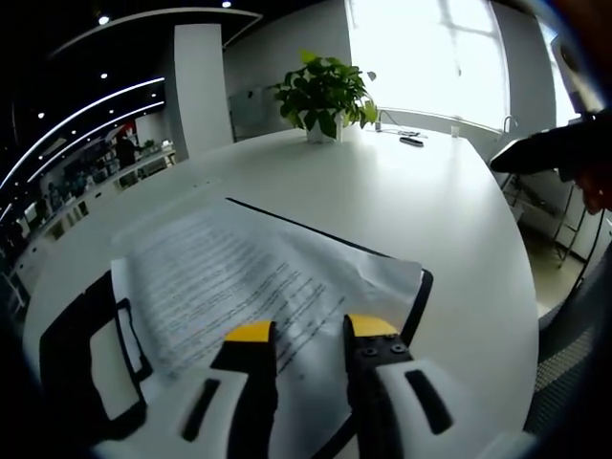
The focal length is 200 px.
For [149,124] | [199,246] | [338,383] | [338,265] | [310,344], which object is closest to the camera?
[338,383]

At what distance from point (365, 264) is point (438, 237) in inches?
4.44

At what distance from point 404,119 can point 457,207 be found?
2.036 meters

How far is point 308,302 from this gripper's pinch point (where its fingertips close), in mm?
18

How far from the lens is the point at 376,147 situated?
593 millimetres

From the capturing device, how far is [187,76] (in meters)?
1.662

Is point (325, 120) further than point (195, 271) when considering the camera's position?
Yes

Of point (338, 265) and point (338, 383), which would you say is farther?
point (338, 265)

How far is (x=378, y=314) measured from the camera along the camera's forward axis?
0.377 feet

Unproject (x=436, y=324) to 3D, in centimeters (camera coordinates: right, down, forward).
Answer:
(9.3, 6.9, 11.3)

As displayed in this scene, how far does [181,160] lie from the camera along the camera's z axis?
7.679ft

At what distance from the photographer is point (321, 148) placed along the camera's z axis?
0.599m

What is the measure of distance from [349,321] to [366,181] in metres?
0.287

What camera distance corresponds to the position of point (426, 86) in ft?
4.563

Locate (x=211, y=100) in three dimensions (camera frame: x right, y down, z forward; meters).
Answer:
(-1.318, -1.752, 2.108)

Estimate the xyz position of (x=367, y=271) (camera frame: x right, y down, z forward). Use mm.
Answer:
(44, 31, 145)

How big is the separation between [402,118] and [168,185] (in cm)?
217.4

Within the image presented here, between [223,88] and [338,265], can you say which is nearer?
[338,265]

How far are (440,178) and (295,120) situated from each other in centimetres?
52.9

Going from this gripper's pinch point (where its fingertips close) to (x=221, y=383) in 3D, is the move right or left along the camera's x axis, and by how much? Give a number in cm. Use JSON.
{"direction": "left", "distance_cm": 3.3}

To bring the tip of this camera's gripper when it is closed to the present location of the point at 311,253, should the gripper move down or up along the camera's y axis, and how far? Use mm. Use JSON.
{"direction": "up", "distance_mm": 37}

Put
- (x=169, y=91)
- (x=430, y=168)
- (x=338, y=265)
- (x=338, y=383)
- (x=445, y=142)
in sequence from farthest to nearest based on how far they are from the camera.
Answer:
(x=169, y=91)
(x=445, y=142)
(x=430, y=168)
(x=338, y=265)
(x=338, y=383)

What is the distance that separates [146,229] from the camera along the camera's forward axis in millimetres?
271

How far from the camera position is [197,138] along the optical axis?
2176mm

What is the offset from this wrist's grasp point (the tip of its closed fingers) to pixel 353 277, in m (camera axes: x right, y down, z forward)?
(0.029, -0.023, 0.026)

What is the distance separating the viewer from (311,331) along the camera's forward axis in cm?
11.3

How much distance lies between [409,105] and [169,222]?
226.3cm
